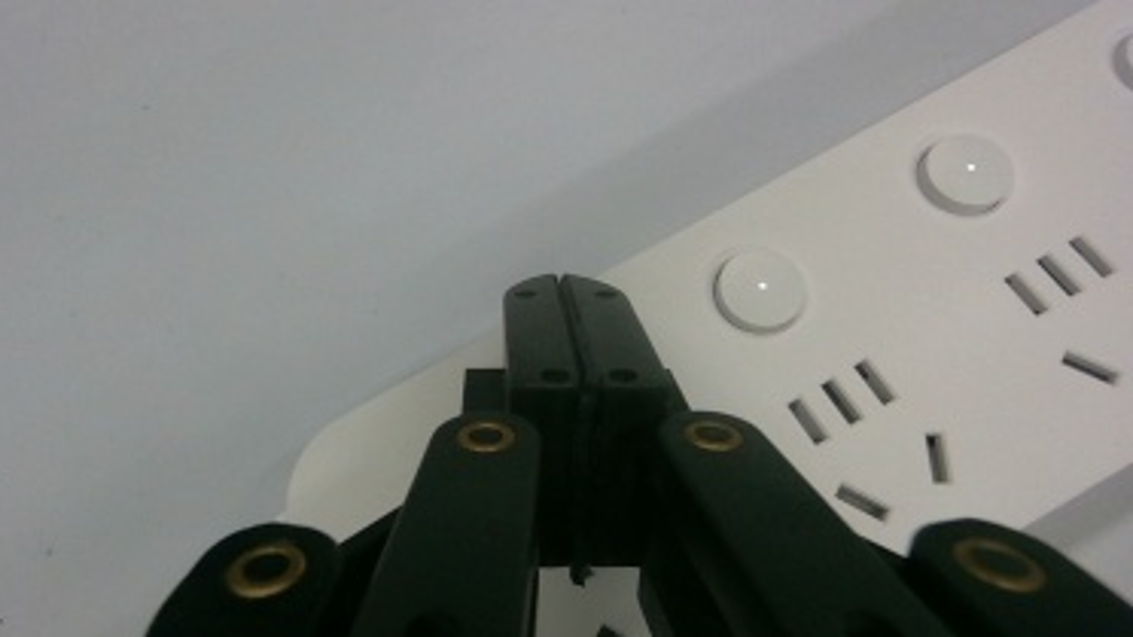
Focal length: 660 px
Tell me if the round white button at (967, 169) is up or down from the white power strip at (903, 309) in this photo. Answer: Up.
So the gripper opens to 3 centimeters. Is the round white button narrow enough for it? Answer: Yes.
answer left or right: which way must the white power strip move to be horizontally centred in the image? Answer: Left.
